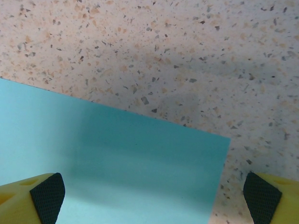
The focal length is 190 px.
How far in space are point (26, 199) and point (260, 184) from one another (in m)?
0.095

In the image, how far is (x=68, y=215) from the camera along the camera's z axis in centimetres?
10.9

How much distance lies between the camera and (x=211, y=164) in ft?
0.330

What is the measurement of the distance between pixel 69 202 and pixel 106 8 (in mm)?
116

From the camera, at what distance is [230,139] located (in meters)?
0.099

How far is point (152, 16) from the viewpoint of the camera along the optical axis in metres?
0.105

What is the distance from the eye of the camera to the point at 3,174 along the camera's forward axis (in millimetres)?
114

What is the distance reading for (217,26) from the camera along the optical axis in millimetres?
101

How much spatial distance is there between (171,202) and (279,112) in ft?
0.247

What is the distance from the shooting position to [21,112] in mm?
113

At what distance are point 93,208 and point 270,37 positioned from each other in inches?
5.35

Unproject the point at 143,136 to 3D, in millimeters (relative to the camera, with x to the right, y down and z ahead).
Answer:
(-3, 14, 105)

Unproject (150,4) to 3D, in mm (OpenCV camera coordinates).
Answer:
(1, -60, 105)

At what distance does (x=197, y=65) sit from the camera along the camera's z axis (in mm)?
102

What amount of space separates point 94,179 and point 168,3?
0.354 feet

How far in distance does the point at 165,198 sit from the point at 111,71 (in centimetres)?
7.7

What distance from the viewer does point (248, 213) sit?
0.098 metres

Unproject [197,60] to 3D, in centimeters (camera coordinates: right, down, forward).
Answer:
(2.6, -2.8, 10.2)
